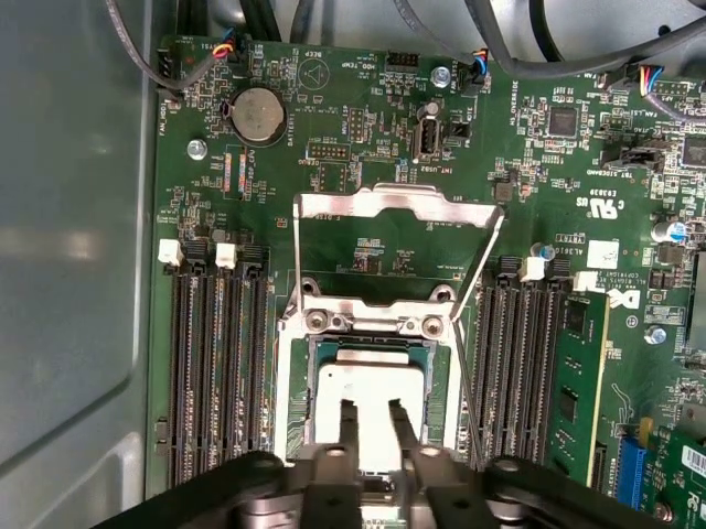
The distance of the cpu at [372, 378] from the green motherboard at [364, 99] is about 11.2 centimeters.
The depth at the green motherboard at [364, 99] is 17.6 centimeters.
The real-world distance between the spot at [62, 41] and the spot at [256, 155] is approximately 7.3 centimeters.
From where the picture was taken, the cpu at [372, 378] is about 17.5 centimeters away.
From the viewpoint, the spot at [618, 335] is farther than the spot at [67, 252] by approximately 6.1 centimeters.
